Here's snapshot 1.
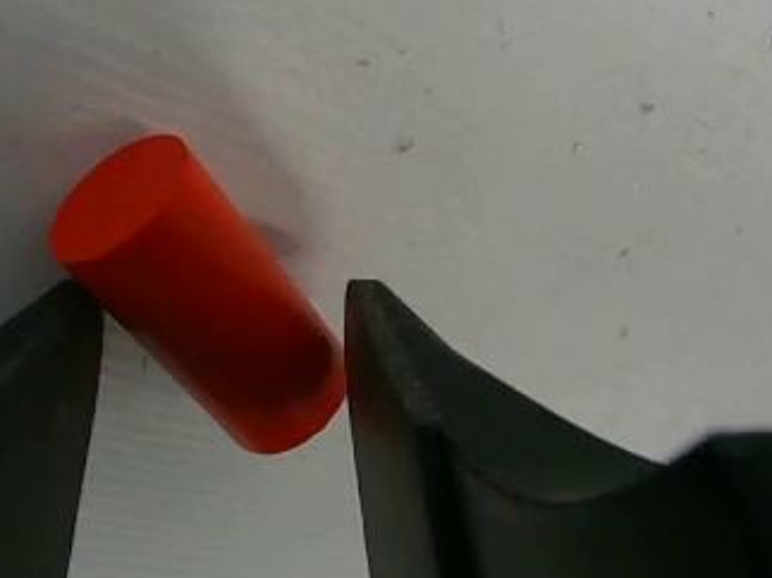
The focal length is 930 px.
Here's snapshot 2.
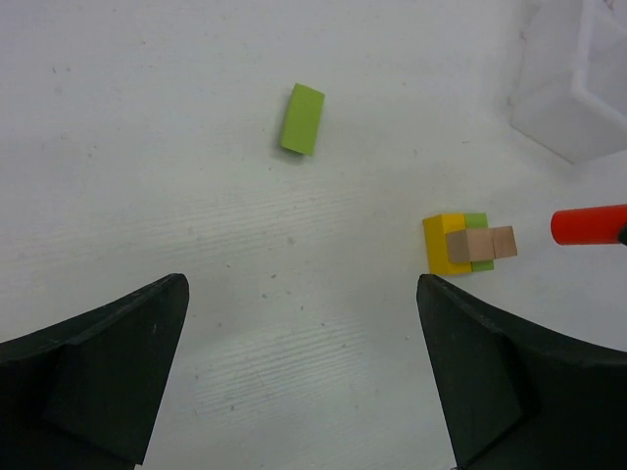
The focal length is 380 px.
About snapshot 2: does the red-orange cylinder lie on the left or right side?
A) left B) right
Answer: B) right
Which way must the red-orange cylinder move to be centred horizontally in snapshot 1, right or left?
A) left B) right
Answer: B) right
